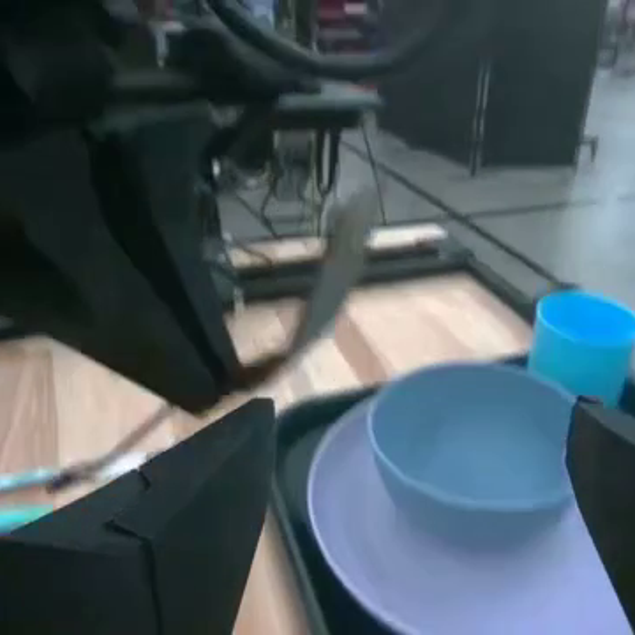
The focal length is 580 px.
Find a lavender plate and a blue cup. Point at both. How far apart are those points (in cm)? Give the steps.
Lavender plate: at (431, 588), depth ~ 35.7 cm
Blue cup: at (584, 360), depth ~ 47.2 cm
Gap across the image ~ 19.3 cm
Depth gap = 47.2 - 35.7 = 11.5 cm
Total distance = sqrt(gap across the image**2 + depth gap**2) = sqrt(19.3**2 + 11.5**2) = 22.5 cm
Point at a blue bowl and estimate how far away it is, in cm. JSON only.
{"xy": [471, 420], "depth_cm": 44.5}
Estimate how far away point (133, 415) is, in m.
0.505
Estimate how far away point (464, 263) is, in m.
0.786
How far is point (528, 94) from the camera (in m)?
4.176
